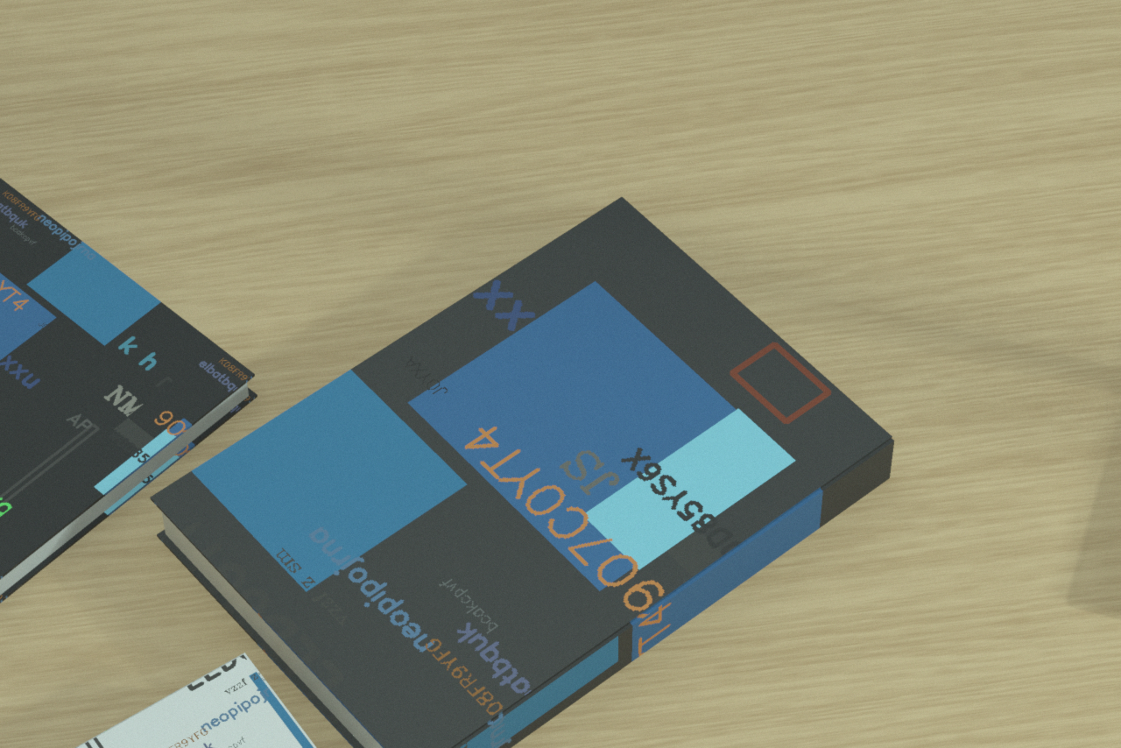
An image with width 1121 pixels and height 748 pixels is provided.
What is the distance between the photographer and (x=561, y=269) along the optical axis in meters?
0.953

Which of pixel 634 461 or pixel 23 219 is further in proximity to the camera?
pixel 23 219

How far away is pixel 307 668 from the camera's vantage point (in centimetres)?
87.7

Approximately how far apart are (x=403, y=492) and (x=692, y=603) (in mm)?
86

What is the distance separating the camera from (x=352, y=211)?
0.992 meters

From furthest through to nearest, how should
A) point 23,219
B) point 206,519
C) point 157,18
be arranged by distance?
point 157,18, point 23,219, point 206,519

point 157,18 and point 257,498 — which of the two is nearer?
point 257,498

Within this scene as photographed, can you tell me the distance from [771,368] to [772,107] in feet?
0.393

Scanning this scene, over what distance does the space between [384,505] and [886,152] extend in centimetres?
21.0

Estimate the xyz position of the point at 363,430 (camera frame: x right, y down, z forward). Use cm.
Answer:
(-5.5, 1.6, 91.7)

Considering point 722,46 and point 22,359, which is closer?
point 22,359

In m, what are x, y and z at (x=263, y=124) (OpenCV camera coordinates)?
(-0.092, -0.077, 1.014)

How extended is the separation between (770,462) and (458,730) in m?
0.122

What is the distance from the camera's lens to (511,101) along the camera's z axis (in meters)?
1.020

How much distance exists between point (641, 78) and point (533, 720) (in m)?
0.242

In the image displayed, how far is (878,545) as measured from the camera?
91.5 centimetres

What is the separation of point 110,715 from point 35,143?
0.212m

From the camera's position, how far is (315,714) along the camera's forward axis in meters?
0.881

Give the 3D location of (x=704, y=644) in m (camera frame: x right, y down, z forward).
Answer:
(0.039, 0.074, 0.895)

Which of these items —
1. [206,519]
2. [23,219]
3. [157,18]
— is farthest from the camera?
[157,18]

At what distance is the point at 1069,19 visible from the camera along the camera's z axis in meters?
1.040

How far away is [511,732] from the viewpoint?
2.850 ft

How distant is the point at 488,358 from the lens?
93.3 centimetres
